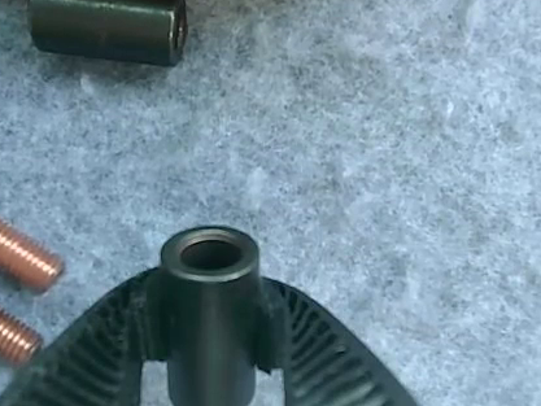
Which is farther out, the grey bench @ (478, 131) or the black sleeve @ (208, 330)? It would be the grey bench.
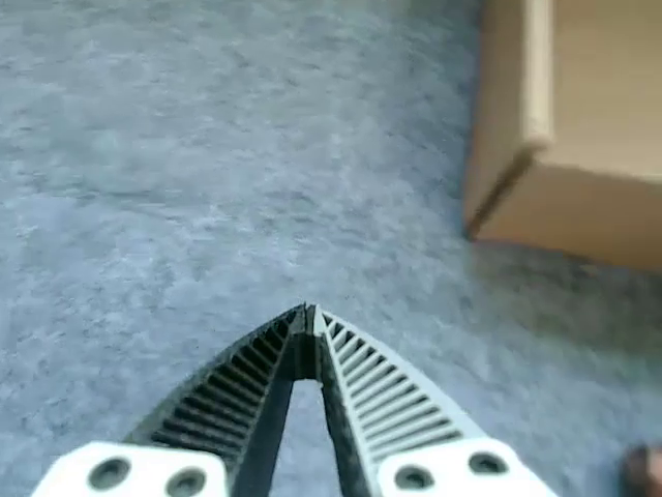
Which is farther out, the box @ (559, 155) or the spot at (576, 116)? It would be the spot at (576, 116).
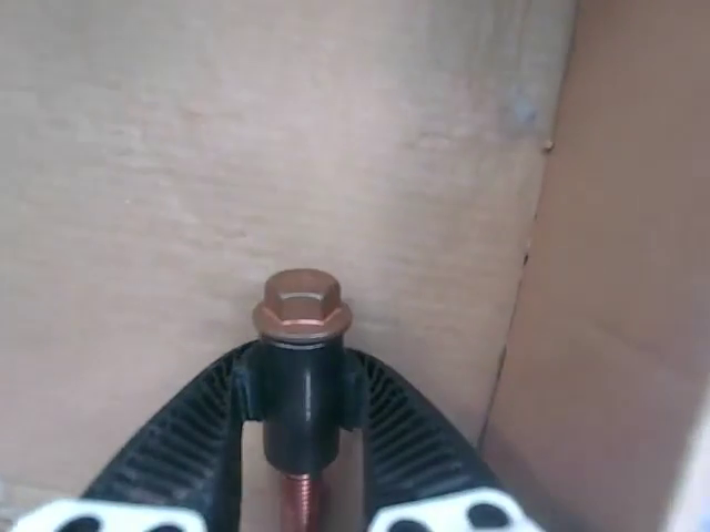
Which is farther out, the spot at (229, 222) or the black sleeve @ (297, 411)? It would be the spot at (229, 222).
